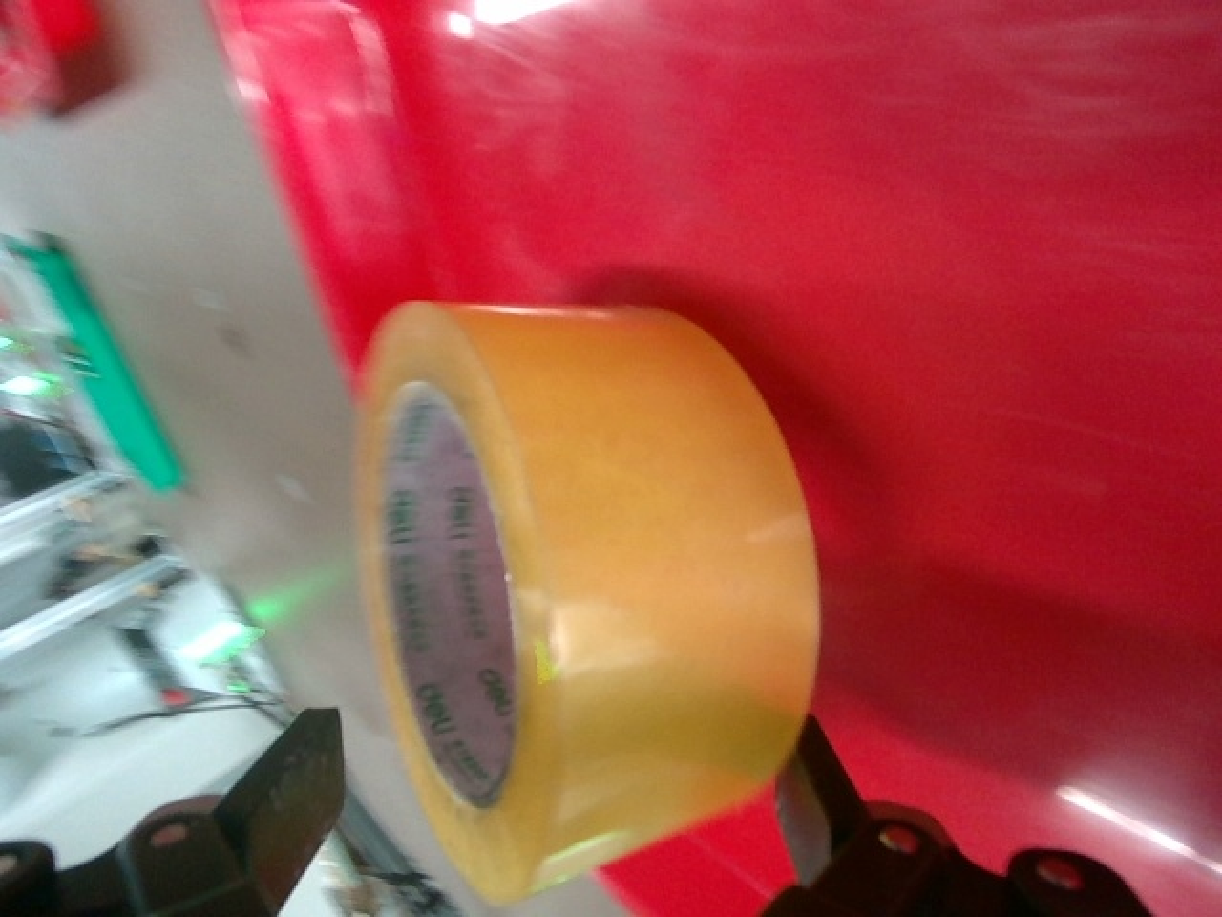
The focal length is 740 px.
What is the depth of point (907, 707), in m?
0.156
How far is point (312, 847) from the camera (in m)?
0.135
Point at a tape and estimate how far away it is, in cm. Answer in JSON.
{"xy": [631, 574], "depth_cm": 10.6}
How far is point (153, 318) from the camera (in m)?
0.580
